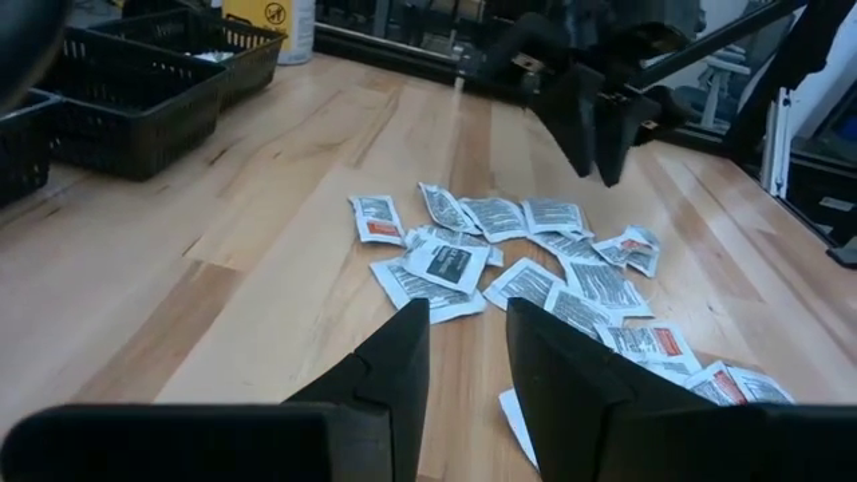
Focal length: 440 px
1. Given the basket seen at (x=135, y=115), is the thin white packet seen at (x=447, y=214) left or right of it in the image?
right
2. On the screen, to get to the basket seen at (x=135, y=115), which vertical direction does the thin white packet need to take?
up
